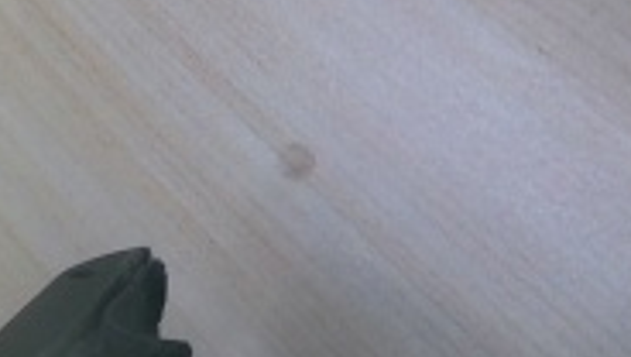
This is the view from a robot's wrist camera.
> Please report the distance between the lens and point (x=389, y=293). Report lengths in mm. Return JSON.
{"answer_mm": 114}
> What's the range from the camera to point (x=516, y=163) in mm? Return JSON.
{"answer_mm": 115}
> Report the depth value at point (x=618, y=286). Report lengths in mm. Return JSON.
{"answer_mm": 105}
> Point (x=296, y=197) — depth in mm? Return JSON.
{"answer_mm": 123}
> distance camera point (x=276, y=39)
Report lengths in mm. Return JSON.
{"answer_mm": 133}
